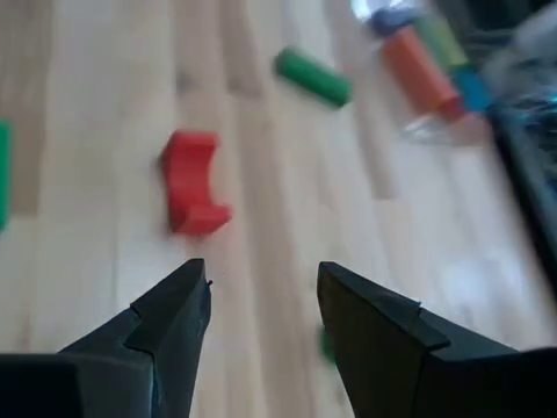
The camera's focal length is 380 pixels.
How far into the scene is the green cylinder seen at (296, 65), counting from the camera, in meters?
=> 0.34 m
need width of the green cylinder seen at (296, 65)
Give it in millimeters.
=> 28 mm
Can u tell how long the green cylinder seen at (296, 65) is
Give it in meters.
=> 0.08 m
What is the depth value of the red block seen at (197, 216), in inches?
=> 9 in
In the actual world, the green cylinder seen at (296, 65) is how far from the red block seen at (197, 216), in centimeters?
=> 19 cm
